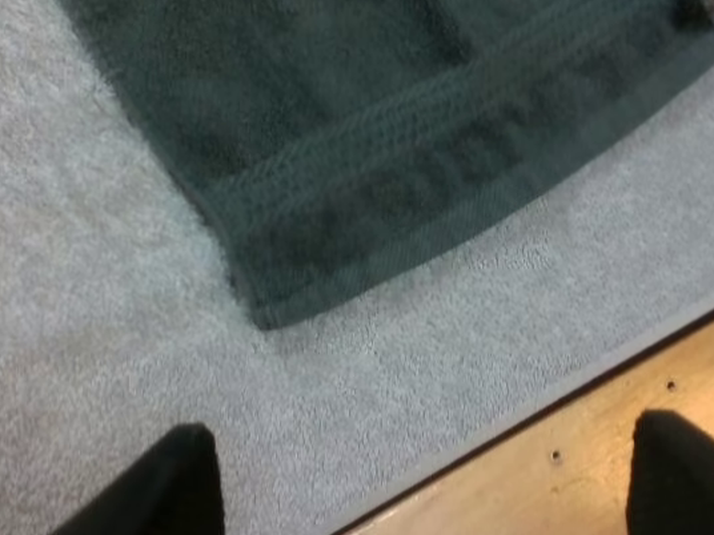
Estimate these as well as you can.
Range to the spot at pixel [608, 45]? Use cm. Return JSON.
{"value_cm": 38.4}
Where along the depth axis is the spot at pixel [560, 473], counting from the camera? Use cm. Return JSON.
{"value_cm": 34.1}
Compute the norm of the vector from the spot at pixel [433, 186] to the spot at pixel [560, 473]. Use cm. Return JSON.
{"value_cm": 13.3}
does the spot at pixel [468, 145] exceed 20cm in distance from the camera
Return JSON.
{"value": true}
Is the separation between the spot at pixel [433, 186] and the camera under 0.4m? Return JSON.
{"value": true}
